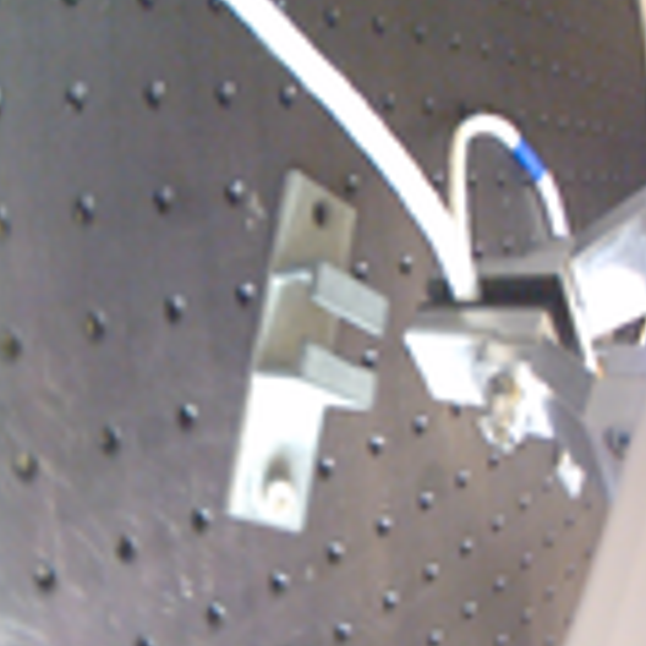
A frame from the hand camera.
Of the spot at (150, 106) and the spot at (550, 484), the more distant from the viewpoint is the spot at (550, 484).
The camera depth at the spot at (30, 446) is 15 centimetres.
Taking depth into account, the spot at (522, 599) and the spot at (68, 62) are 28 centimetres apart.
Comparing the spot at (522, 599) and the spot at (407, 19), the more distant object is the spot at (522, 599).
